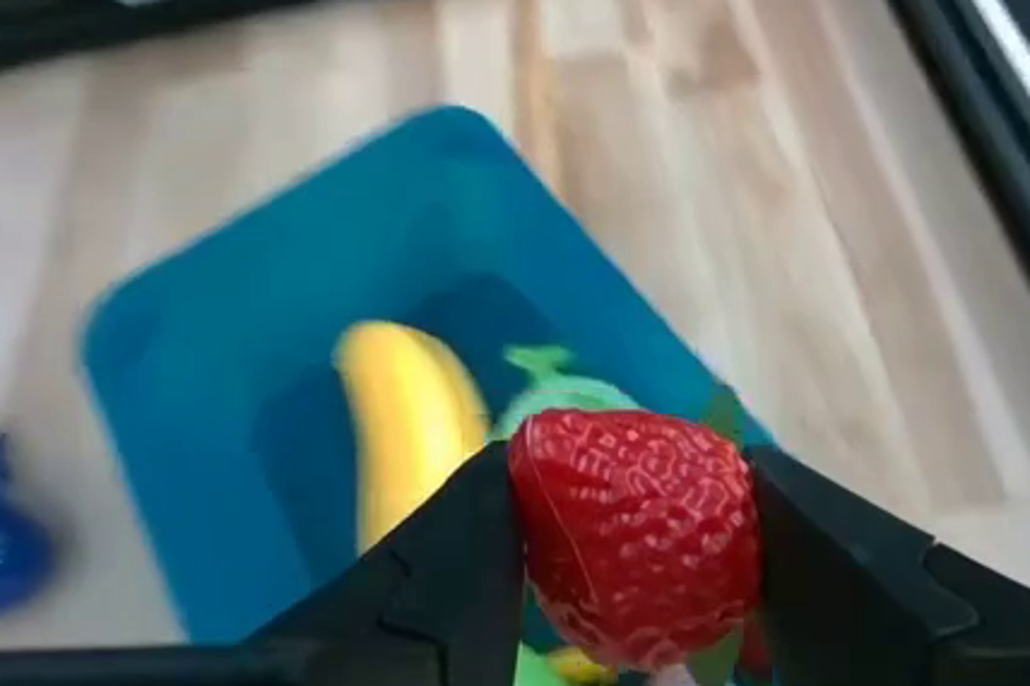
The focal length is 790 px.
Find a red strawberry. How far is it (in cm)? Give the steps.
Position in the image: (636, 533)
Edge pixels: (635, 412), (635, 667)
Apparent size = 667 - 412 = 255 px
Actual size: about 3.1 cm
Distance from the camera = focal length * actual size / apparent size = 790 * 3.1 / 255 = 9.6 cm
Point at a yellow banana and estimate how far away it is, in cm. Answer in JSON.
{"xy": [403, 429], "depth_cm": 22.0}
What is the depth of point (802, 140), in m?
0.291
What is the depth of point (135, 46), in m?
0.369
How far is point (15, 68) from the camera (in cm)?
37.2
